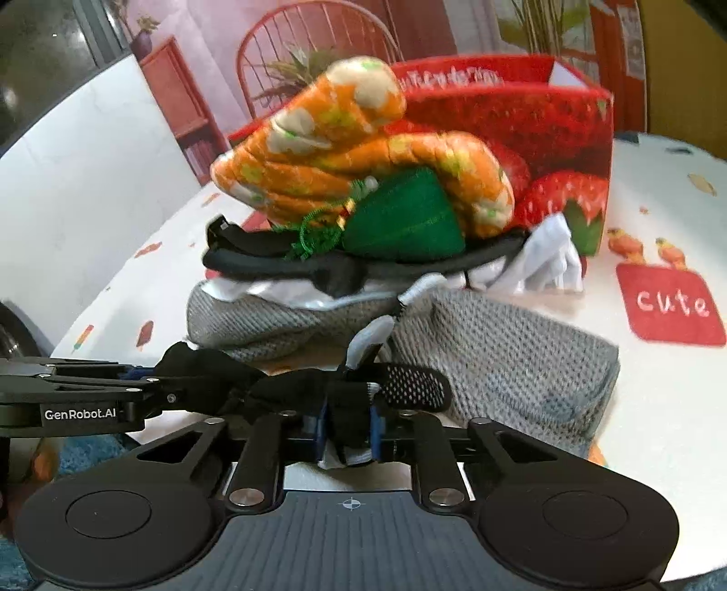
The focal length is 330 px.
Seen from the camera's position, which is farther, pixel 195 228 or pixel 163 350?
pixel 195 228

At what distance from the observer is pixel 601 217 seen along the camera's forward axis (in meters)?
0.189

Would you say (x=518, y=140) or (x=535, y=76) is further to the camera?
(x=535, y=76)

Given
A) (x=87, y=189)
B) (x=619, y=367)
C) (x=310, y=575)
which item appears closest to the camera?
(x=310, y=575)

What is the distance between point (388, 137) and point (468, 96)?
0.199 ft

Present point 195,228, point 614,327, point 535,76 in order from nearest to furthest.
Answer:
point 614,327, point 535,76, point 195,228

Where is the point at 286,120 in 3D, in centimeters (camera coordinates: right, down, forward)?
(-3.6, -11.7, 17.6)

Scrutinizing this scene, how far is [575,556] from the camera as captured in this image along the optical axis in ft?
0.113

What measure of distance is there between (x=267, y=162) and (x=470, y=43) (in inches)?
22.42

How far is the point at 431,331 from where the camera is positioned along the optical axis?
18.3cm

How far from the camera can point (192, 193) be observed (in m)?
1.082

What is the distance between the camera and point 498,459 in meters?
0.066

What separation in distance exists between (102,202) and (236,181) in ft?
3.526

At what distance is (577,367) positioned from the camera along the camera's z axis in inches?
5.48

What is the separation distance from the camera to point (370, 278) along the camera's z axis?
0.211 meters

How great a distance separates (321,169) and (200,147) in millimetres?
915

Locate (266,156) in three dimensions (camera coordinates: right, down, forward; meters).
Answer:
(-0.054, -0.108, 0.206)

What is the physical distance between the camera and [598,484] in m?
0.050

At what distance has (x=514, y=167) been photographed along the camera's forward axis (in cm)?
19.6

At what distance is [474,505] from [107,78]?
1432 mm

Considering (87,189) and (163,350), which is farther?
(87,189)

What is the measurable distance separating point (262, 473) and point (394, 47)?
748 millimetres

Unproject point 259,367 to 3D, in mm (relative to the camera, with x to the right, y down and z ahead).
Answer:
(-64, 36, 239)
